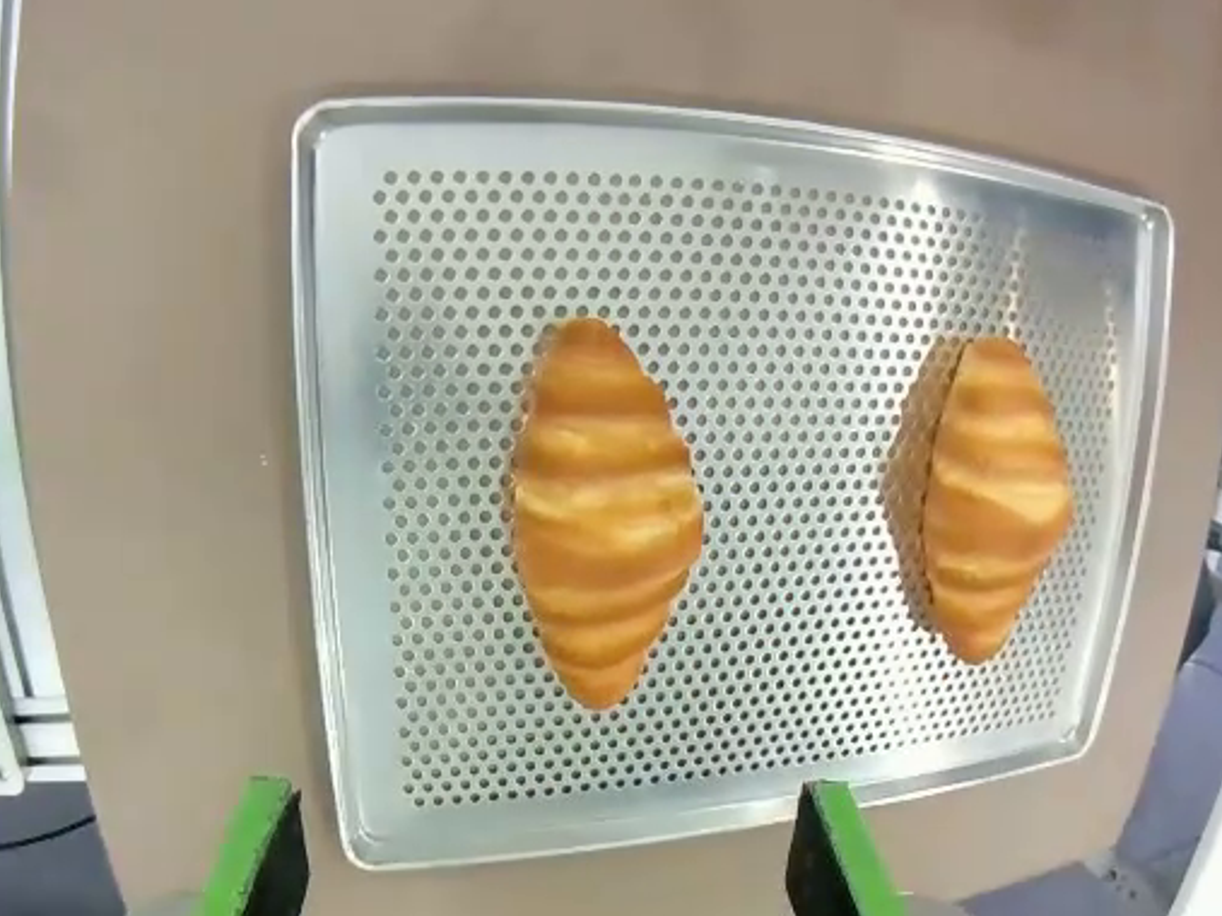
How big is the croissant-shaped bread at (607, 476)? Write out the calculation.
True size ≈ 14.3 cm
Edge pixels: (607, 324), (607, 707)
Apparent size = 707 − 324 = 383 px
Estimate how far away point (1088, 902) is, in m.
1.85
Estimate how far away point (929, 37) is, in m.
0.30
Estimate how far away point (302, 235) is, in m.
0.28
